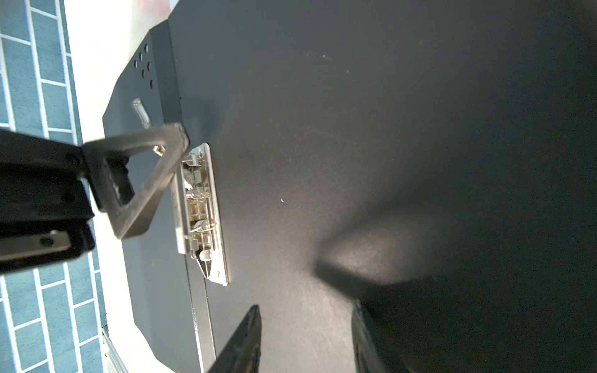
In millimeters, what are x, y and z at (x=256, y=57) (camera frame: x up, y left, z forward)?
(71, 26, 116)

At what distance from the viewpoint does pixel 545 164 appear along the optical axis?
5.7cm

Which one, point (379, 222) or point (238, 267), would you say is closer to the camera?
point (379, 222)

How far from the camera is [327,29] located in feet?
0.295

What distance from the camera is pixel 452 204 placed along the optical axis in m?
0.071

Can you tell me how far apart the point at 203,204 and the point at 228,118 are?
0.065 meters

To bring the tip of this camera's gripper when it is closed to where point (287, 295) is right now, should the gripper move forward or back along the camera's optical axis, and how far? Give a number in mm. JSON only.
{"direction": "forward", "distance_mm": 27}

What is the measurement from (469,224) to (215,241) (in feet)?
0.505

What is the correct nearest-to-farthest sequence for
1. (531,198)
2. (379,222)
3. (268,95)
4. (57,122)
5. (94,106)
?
(531,198), (379,222), (268,95), (94,106), (57,122)

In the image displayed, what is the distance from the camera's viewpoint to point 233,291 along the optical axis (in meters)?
0.155

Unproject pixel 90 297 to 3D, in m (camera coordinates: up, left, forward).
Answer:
(-0.235, 0.522, 0.511)

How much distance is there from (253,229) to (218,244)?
0.042 metres

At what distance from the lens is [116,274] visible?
1.258 feet

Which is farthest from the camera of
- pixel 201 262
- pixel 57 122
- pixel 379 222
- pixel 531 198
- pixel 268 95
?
pixel 57 122

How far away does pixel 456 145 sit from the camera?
6.8 centimetres

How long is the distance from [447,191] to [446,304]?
0.038m

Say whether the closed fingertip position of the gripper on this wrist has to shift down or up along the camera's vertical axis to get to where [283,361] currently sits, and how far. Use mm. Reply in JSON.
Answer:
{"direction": "down", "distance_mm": 47}

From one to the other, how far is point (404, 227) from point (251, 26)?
0.125 metres

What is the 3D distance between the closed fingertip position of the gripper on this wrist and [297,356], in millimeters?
47

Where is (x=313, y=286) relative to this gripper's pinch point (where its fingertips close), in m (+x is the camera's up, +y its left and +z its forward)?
(0.005, -0.006, 0.015)

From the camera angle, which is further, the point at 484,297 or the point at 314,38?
the point at 314,38

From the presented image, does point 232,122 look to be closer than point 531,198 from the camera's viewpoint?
No

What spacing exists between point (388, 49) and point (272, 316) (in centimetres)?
14.3

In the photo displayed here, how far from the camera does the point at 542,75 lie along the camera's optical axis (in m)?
0.056

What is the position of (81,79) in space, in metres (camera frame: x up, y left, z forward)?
(0.198, 0.404, 0.382)

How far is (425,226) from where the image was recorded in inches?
3.00

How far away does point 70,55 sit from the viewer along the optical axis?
46.0cm
